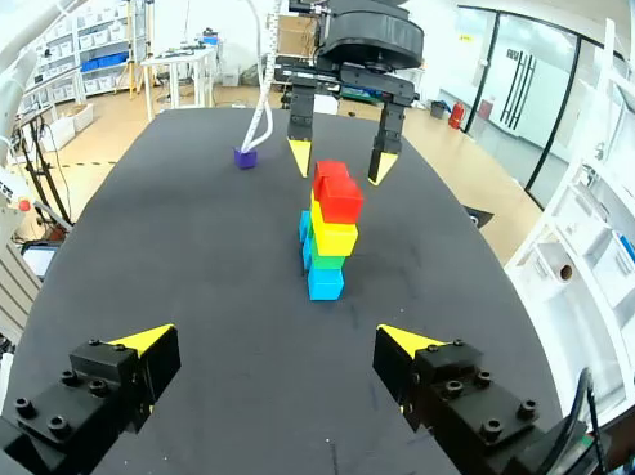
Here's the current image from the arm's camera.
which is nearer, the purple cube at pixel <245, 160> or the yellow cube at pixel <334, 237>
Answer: The yellow cube.
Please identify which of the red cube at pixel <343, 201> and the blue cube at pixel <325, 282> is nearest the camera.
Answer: The red cube.
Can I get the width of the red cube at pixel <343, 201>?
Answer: About 3.7 cm.
